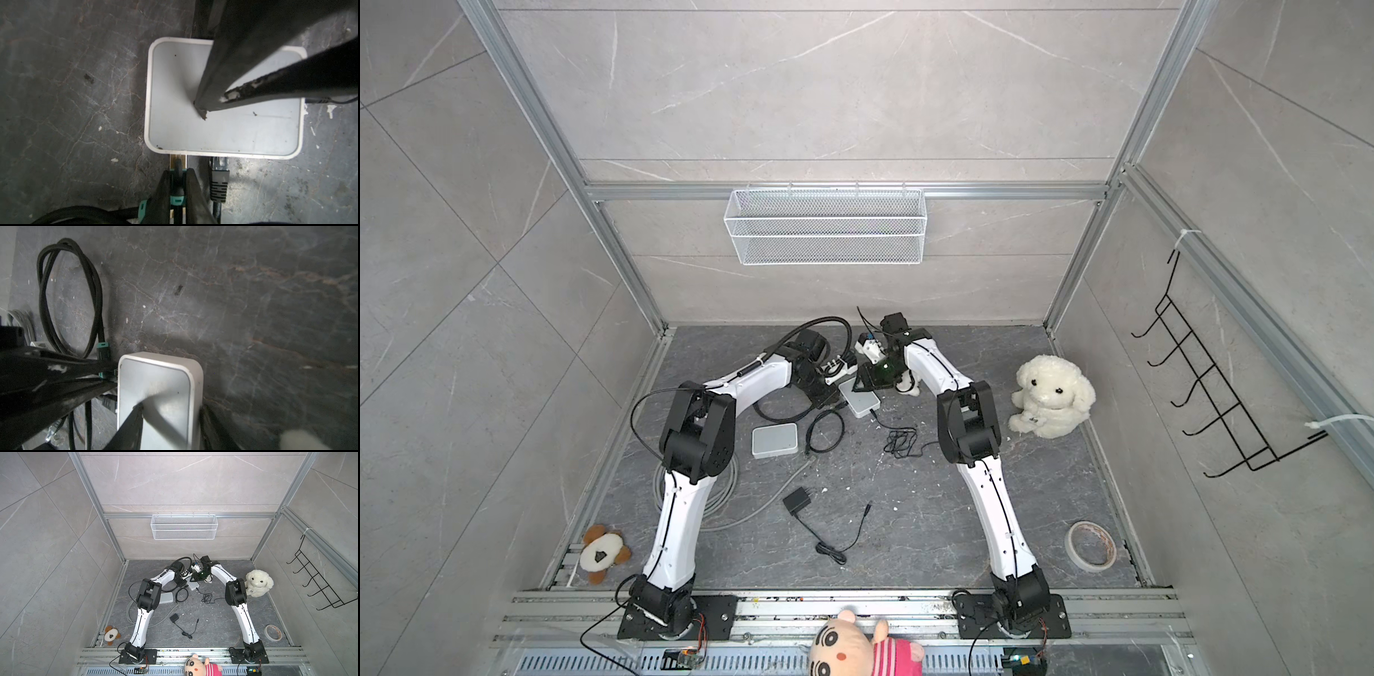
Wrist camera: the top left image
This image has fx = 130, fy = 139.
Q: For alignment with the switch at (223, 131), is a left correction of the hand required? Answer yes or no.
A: No
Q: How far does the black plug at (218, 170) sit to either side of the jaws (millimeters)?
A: Right by 30 mm
